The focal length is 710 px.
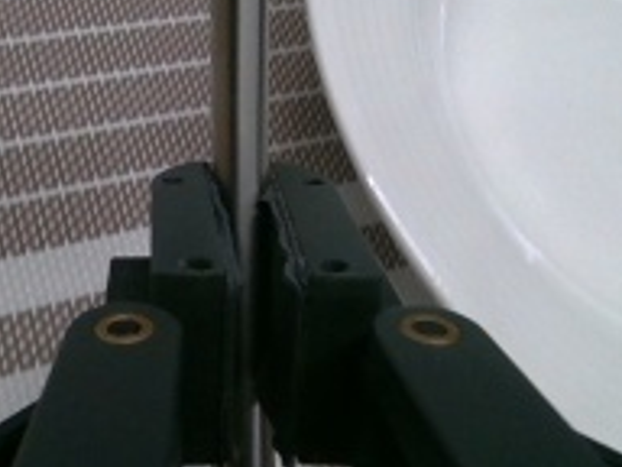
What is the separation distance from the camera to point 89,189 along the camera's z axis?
0.144 m

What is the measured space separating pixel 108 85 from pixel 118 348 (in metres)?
0.101

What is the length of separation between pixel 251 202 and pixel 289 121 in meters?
0.075

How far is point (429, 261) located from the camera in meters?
0.125

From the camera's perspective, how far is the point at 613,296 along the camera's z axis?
176mm

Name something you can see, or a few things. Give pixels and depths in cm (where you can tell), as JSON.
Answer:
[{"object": "thin metal utensil", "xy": [241, 40]}, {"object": "white plate", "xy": [604, 89], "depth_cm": 20.1}]

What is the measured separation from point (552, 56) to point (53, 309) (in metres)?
0.145

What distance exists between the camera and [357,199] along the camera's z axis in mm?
169

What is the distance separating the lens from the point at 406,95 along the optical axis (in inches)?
5.66

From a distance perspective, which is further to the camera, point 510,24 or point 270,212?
point 510,24

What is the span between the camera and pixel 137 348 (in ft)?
0.226

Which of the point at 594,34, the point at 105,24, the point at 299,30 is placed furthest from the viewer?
the point at 594,34

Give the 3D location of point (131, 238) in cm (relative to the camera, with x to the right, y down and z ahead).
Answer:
(-3.8, 0.1, 14.4)

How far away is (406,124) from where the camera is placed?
14.0 centimetres

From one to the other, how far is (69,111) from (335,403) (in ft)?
0.319

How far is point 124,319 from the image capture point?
7.4 cm

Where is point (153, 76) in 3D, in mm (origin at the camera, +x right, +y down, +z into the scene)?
(-37, -37, 160)

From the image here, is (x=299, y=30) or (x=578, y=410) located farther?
(x=299, y=30)
